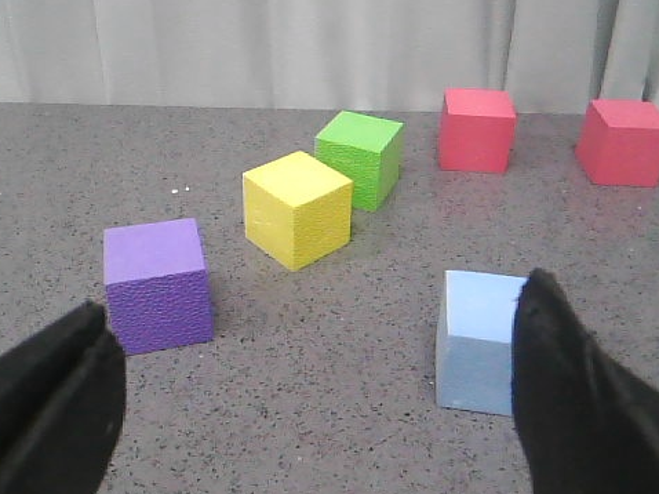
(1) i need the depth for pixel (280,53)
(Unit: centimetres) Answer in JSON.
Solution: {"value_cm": 72.3}
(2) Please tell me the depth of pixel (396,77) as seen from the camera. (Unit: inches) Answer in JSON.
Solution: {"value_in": 29.2}
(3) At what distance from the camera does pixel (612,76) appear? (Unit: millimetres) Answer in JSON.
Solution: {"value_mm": 744}
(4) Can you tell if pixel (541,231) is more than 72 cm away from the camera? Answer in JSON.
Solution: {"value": false}
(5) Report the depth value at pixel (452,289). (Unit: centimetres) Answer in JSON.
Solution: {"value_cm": 41.4}
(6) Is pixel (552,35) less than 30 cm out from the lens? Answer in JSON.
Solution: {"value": false}
